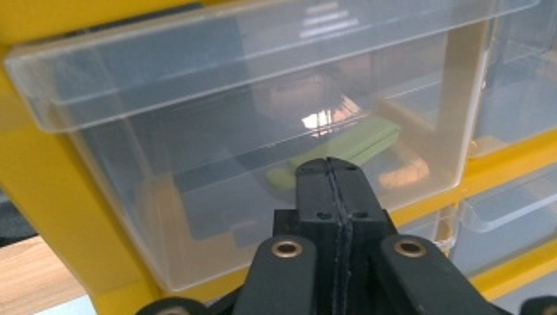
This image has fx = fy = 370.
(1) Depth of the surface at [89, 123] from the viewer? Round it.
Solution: Roughly 7 centimetres from the viewpoint.
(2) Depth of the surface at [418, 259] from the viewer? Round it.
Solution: Roughly 7 centimetres from the viewpoint.
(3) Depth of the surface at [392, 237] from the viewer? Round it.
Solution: Roughly 8 centimetres from the viewpoint.
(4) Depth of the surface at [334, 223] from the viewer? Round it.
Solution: Roughly 8 centimetres from the viewpoint.
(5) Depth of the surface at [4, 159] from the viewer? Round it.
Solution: Roughly 8 centimetres from the viewpoint.
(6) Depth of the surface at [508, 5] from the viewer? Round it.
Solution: Roughly 10 centimetres from the viewpoint.
